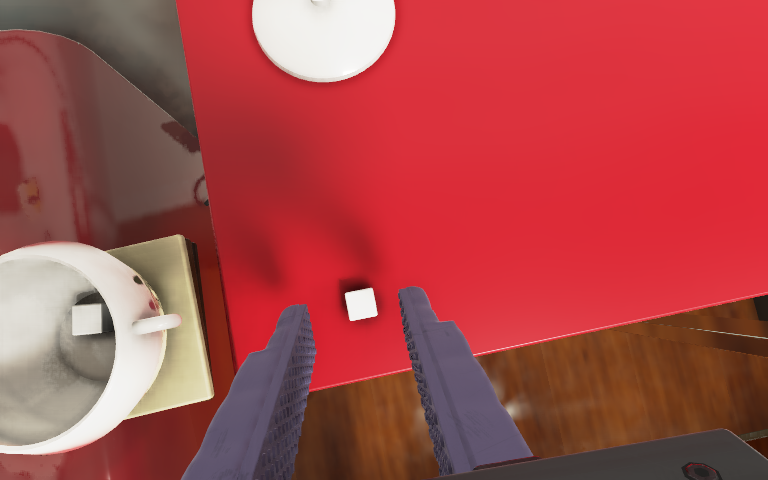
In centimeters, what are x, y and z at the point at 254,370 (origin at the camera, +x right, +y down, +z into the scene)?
(-4.1, 4.1, 14.2)

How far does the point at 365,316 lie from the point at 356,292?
0.044 ft

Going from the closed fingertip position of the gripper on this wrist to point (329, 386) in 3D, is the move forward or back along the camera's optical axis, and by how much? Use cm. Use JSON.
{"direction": "forward", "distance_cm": 4.0}

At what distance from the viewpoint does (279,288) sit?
24.9cm

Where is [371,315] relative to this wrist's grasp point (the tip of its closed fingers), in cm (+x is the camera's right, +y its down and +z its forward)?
(0.6, 0.3, 3.2)

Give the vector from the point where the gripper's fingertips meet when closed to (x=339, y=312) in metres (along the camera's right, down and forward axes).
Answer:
(-0.012, 0.003, 0.043)

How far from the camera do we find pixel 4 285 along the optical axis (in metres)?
0.211

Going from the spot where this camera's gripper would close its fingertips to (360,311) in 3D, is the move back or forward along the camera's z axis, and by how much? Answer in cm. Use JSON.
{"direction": "forward", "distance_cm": 3.2}

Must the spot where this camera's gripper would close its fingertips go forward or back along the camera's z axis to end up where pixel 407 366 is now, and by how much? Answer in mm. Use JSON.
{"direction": "forward", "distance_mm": 41}

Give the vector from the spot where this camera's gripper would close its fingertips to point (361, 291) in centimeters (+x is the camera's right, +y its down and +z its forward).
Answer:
(0.0, -0.9, 3.3)

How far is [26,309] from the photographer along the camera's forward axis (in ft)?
0.734

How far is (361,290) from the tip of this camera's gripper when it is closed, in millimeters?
35

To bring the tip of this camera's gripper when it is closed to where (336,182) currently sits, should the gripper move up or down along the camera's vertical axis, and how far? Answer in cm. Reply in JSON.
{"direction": "up", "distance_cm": 6.9}

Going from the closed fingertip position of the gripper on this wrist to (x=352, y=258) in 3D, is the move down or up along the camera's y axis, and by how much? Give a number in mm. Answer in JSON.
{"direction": "up", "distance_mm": 26}

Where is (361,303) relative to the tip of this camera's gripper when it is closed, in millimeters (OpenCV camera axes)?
(0, -3, 32)

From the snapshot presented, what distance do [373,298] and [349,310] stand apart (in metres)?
0.014

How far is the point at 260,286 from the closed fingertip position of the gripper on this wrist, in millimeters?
72

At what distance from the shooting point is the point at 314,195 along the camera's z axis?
0.255 meters

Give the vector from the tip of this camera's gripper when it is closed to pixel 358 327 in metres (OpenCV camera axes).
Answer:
(-0.002, 0.011, 0.043)

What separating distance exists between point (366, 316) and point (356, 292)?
0.53 inches
